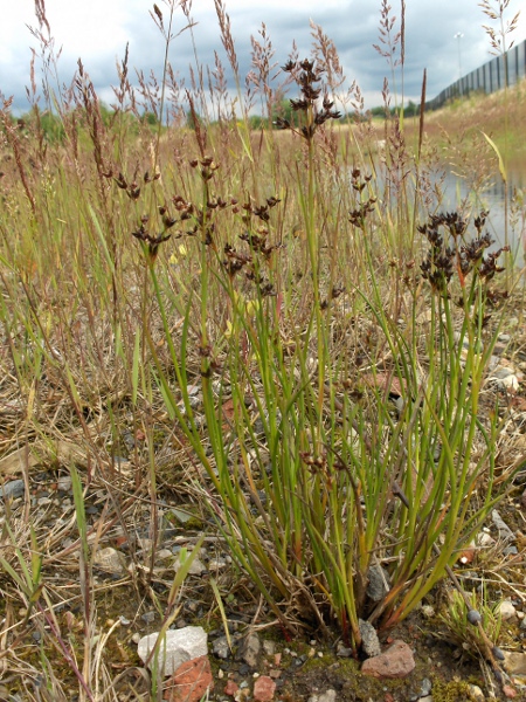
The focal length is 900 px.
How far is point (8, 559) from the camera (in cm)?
67.3
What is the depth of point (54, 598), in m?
0.662
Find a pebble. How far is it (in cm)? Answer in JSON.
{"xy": [174, 647], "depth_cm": 60.9}
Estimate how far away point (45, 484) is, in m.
0.788
